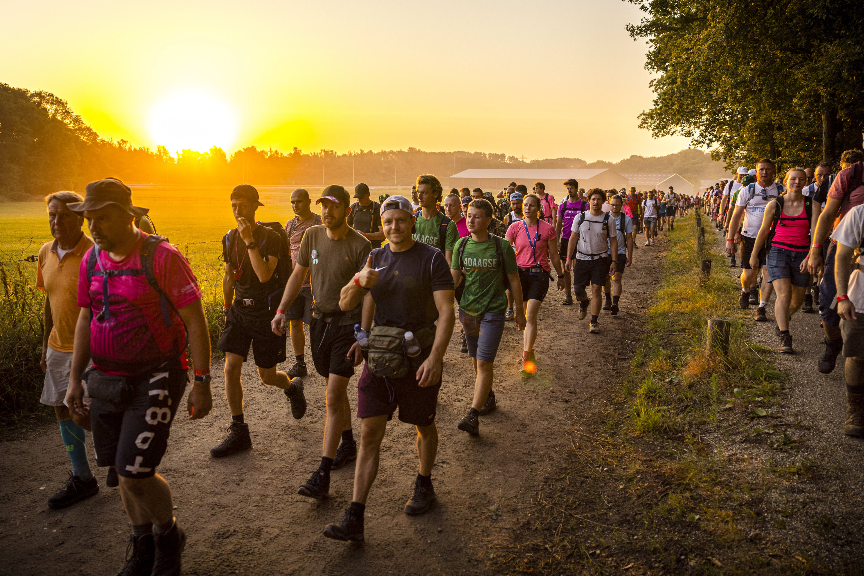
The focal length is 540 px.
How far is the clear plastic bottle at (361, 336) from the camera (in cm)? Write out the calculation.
Opposite edges: (355, 324), (368, 349)
True span ≈ 18.4 cm
Span in the image = √((368 − 355)² + (349 − 324)²) = 28 px
Depth = focal length × true span / span in the image = 540 × 18.4 / 28 = 354.9 cm
